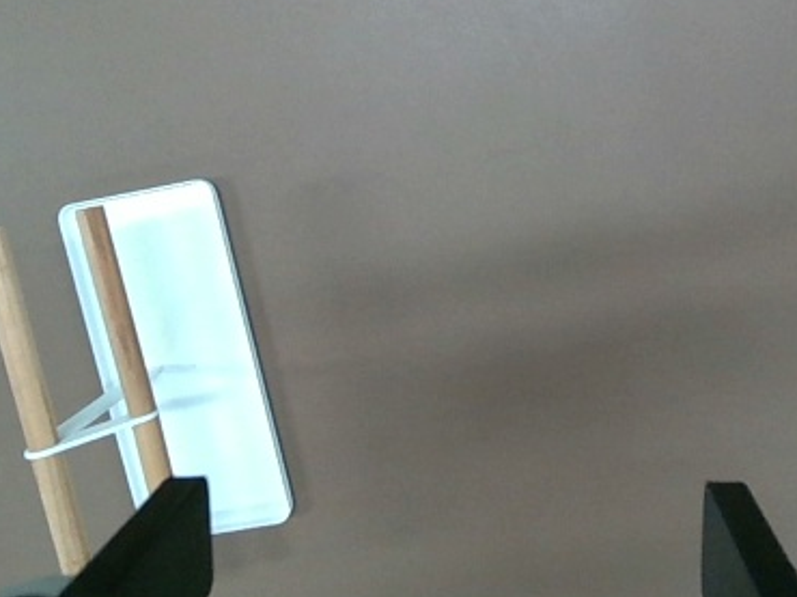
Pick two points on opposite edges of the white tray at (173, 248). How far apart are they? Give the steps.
Actual span ~ 23.6 cm
Edge pixels: (134, 193), (220, 531)
Span in the image = sqrt((220 - 134)**2 + (531 - 193)**2) = 349 px
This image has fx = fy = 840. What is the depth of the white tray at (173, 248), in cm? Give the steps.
Depth = focal length * actual span / span in the image = 840 * 23.6 / 349 = 56.8 cm
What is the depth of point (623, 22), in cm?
51.4
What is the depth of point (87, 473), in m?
0.567
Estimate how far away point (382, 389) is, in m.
0.550
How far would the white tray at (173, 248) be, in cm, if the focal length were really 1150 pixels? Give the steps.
Depth = focal length * actual span / span in the image = 1150 * 23.6 / 349 = 77.8 cm
